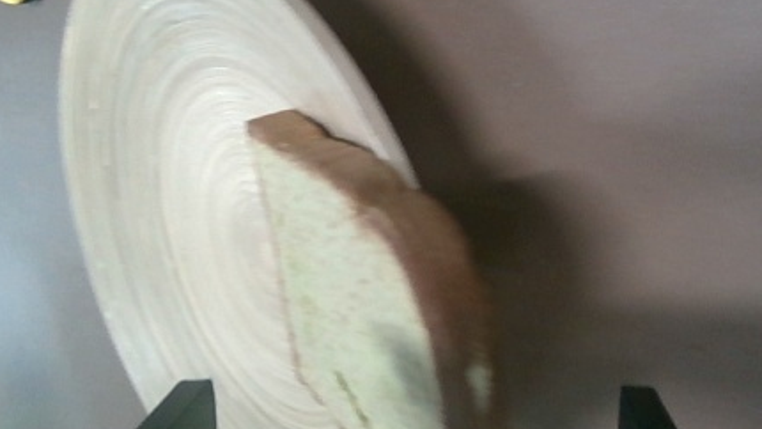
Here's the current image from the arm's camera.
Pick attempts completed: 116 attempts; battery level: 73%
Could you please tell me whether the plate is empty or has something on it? The plate has something on it.
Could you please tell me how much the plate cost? Sorry, I can't tell its price.
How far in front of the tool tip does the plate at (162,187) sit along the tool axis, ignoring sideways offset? ~8 inches
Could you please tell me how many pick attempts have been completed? 116 pick attempts have been completed.
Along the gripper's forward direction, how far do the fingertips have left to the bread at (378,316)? ~1 inch
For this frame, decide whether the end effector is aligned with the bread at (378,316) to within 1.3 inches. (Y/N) Y
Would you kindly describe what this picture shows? A piece of bread with a brown crust rests on a pale round plate with a ringed pattern, on a greyish-brown surface.
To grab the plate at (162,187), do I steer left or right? left
